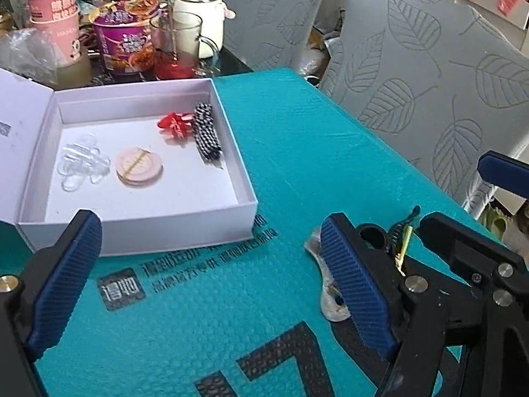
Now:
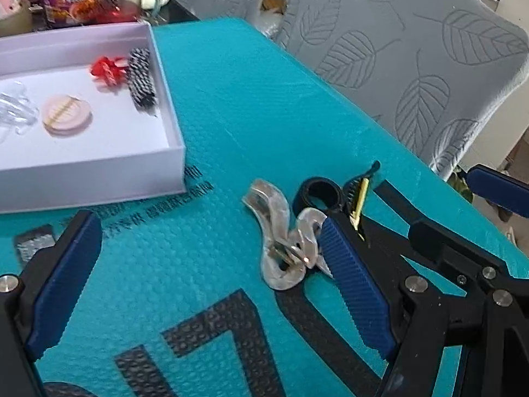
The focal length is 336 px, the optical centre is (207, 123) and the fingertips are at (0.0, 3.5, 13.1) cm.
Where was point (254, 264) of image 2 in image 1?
[314, 300]
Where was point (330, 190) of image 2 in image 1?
[378, 234]
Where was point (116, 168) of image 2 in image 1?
[194, 220]
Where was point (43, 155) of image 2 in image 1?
[120, 205]
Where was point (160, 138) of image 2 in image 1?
[228, 189]
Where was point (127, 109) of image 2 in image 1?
[194, 161]
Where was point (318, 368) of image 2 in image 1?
[366, 385]
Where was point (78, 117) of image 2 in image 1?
[151, 169]
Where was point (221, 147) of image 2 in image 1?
[282, 197]
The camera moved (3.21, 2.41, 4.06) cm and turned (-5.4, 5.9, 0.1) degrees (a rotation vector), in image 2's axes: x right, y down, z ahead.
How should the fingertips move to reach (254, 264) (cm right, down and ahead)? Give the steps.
Match in image 1: (314, 300)
Lens distortion: too large to triangulate
Depth ≈ 25.1 cm
Right of the camera ≈ 3.7 cm
Down from the camera ≈ 11.3 cm
From the fingertips = (right, down, depth) - fingertips = (3.7, 11.3, 25.1) - (0.0, 3.5, 13.1) = (3.7, 7.8, 12.0) cm
Between the fingers? no
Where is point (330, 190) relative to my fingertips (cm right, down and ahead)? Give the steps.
Match in image 1: (378, 234)
Lens distortion: too large to triangulate
Depth ≈ 28.6 cm
Right of the camera ≈ 11.1 cm
Down from the camera ≈ 6.0 cm
From the fingertips = (right, down, depth) - fingertips = (11.1, 6.0, 28.6) - (0.0, 3.5, 13.1) = (11.1, 2.5, 15.5) cm
Between the fingers? no
